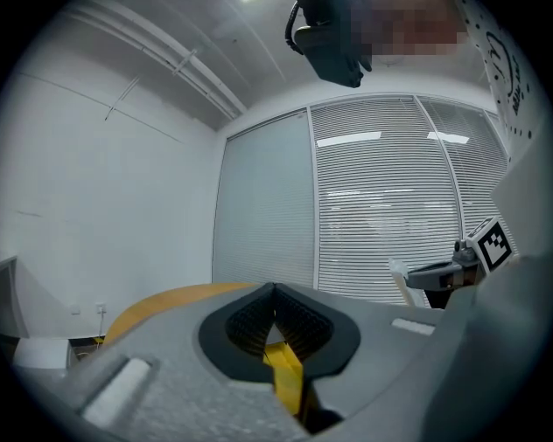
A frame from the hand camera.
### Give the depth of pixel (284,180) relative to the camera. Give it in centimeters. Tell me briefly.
In this image, the depth of pixel (284,180) is roughly 109.4 cm.

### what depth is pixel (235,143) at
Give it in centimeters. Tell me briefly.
The distance between the lens and pixel (235,143) is 147.2 cm.

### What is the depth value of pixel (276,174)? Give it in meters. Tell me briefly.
The distance between the lens and pixel (276,174) is 1.142 m.

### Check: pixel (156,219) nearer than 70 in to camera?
Yes.

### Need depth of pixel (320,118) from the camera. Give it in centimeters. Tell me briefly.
Measured from the camera, pixel (320,118) is 102.4 cm away.

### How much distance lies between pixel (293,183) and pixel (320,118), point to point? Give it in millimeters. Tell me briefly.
The vector from pixel (293,183) to pixel (320,118) has a length of 709 mm.

